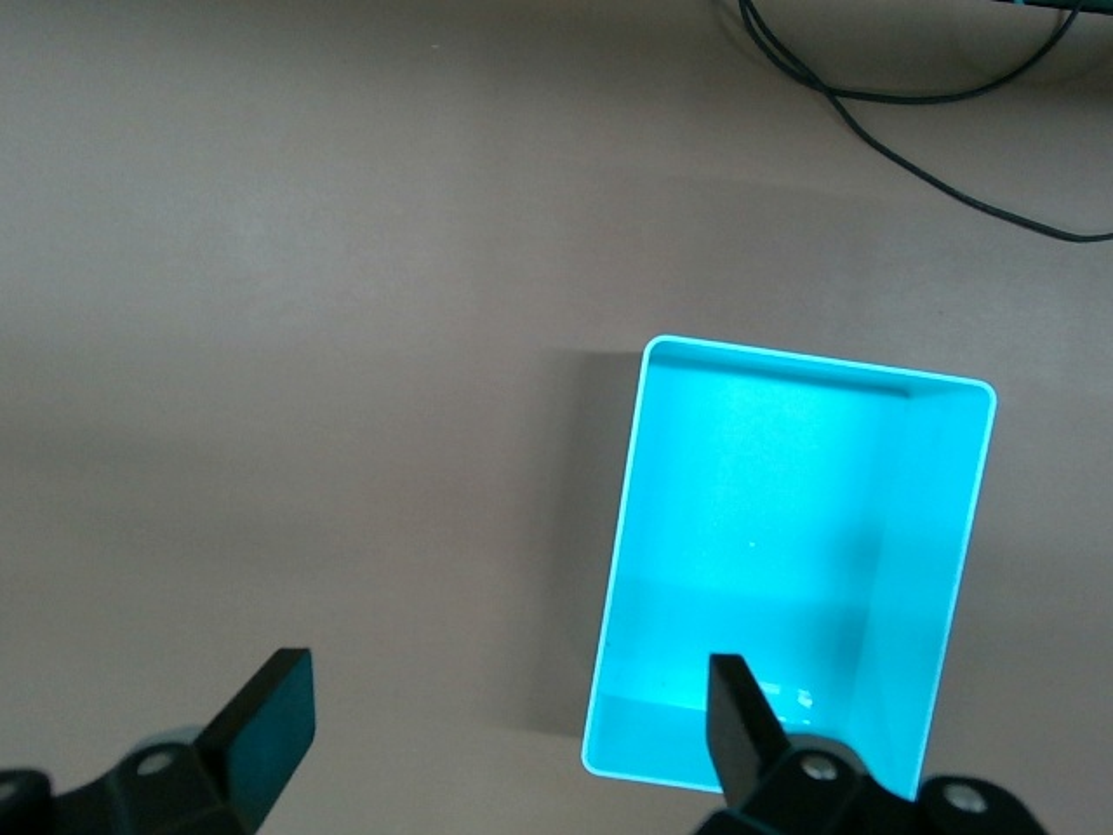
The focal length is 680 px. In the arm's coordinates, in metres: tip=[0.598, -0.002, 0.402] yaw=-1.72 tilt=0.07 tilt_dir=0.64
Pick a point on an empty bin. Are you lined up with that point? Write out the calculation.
Empty bin: at (783, 505)
Going straight down, the gripper lands at: (568, 462)
Offset right in the picture ≈ 0.175 m
Offset up in the picture ≈ -0.037 m
Picture right, in the arm's axes = (cos(yaw), sin(yaw)) = (cos(-1.72), sin(-1.72)) = (-0.149, -0.989)
Picture up, in the arm's axes = (-sin(yaw), cos(yaw)) = (0.989, -0.149)
Move = offset right × picture right + offset up × picture up = 0.175 × (-0.149, -0.989) + (-0.037) × (0.989, -0.149) = (-0.063, -0.168) m
New position = tip + move = (0.598, -0.002) + (-0.063, -0.168) = (0.535, -0.170) m
Length of the move = √((-0.063)² + (-0.168)²) = 0.179 m
Lined up (within 0.02 m)? 0.179 ≥ 0.02, so no
